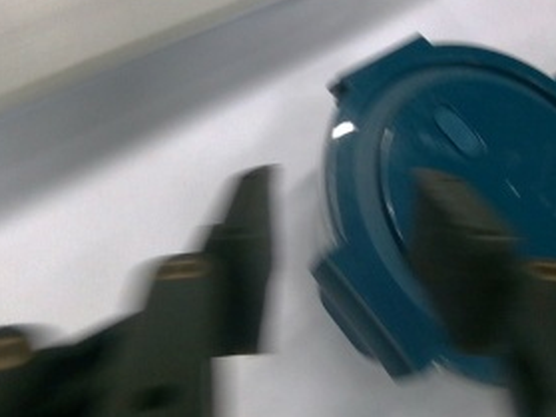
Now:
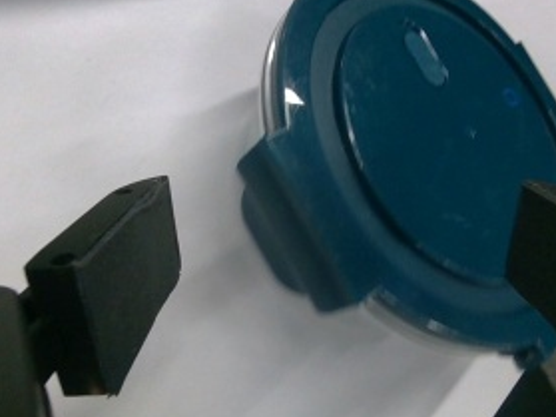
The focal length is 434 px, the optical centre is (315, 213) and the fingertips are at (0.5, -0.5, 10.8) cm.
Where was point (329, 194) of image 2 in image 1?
[387, 287]
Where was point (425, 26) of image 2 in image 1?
[454, 99]
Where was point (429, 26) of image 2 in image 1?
[458, 97]
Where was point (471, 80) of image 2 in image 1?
[507, 136]
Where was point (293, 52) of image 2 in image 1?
[339, 169]
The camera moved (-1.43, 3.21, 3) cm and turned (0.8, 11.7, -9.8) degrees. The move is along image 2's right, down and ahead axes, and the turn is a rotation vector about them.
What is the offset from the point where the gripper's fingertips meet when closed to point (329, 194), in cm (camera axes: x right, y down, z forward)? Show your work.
In image 1: (387, 287)
Lens distortion: small
Corrected for the turn = (387, 287) rotated by (-0.8, -11.7, 9.8) degrees = (284, 296)
Parallax in y = 296 - 194 = 102 px
Pixels from centre = 296 - 213 = 83 px
Depth = (focal length * move down - pixels from centre * move ahead) / parallax = (434 * 3.21 - 83 * 3) / 102 = (1393.14 - 249) / 102 = 1144.14 / 102 = 11.2 cm
Right of the camera = (x - centre x) * depth / focal length = (329 - 315) * 11.2 / 434 = 0.4 cm
Down from the camera = (y - centre y) * depth / focal length = (194 - 213) * 11.2 / 434 = -0.5 cm
From the fingertips = (right, down, depth) - fingertips = (0.4, -0.5, 11.2) - (0.5, -0.5, 10.8) = (-0.1, 0.0, 0.4) cm
Would the fingertips close on that exact spot? yes
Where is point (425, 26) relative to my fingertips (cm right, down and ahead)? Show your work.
In image 1: (454, 99)
Lens distortion: small
Corrected for the turn = (454, 99) rotated by (-0.8, -11.7, 9.8) degrees = (377, 127)
Parallax in y = 127 - 26 = 101 px
Pixels from centre = 127 - 213 = -86 px
Depth = (focal length * move down - pixels from centre * move ahead) / parallax = (434 * 3.21 - (-86) * 3) / 101 = (1393.14 - (-258)) / 101 = 1651.14 / 101 = 16.3 cm
Right of the camera = (x - centre x) * depth / focal length = (425 - 315) * 16.3 / 434 = 4.1 cm
Down from the camera = (y - centre y) * depth / focal length = (26 - 213) * 16.3 / 434 = -7.0 cm
From the fingertips = (right, down, depth) - fingertips = (4.1, -7.0, 16.3) - (0.5, -0.5, 10.8) = (3.6, -6.5, 5.5) cm
Would the fingertips close on that exact spot? no
